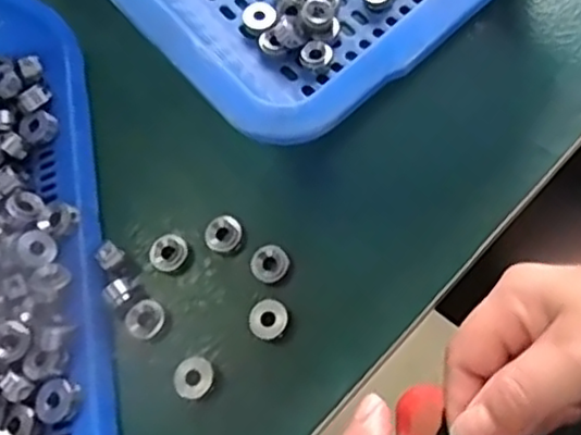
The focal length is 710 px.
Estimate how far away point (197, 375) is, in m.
0.36
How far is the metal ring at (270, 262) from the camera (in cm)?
38.5
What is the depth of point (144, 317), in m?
0.38
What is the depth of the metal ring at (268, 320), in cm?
37.3
